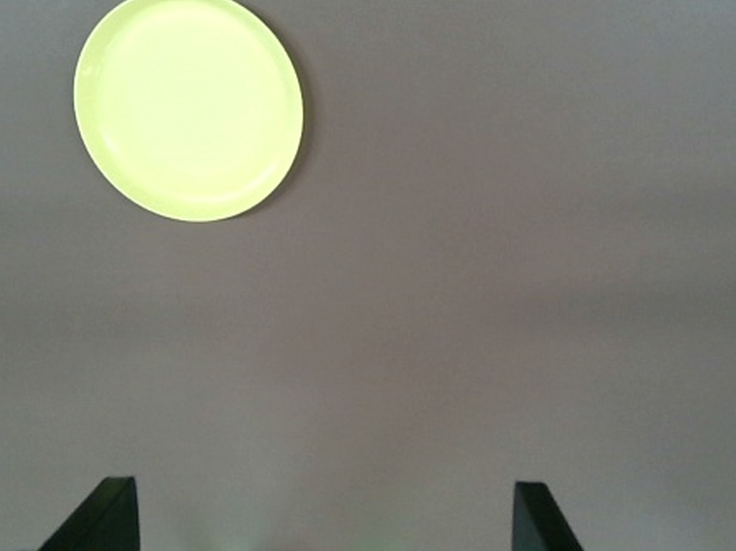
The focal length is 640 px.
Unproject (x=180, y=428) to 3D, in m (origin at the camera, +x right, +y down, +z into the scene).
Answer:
(-0.188, 0.153, 0.640)

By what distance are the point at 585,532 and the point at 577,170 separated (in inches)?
15.30

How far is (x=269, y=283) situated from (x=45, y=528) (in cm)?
38.6

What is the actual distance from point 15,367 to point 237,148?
31.7 centimetres

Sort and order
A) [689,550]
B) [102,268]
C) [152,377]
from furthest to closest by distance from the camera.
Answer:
[689,550] → [152,377] → [102,268]

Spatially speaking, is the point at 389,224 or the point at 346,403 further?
the point at 346,403

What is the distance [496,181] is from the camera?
1.787ft

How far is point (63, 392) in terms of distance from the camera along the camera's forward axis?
0.63 m

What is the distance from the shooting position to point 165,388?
625 millimetres

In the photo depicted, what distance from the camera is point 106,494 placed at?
0.455 ft

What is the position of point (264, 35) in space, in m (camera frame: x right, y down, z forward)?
(-0.082, -0.190, 0.499)

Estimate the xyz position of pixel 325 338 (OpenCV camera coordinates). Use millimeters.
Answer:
(-40, 59, 601)

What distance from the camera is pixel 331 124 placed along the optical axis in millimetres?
531

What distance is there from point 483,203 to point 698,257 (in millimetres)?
201

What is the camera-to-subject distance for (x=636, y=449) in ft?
2.08

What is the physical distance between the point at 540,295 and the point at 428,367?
125 millimetres

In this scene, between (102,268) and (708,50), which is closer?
(708,50)

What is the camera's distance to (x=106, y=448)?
65.2 centimetres

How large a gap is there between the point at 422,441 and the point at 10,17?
524 mm

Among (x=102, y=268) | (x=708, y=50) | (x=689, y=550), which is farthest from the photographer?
(x=689, y=550)

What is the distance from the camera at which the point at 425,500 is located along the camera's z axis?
0.66 meters

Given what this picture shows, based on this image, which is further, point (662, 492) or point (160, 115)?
point (662, 492)

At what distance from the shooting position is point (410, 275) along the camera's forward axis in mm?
577
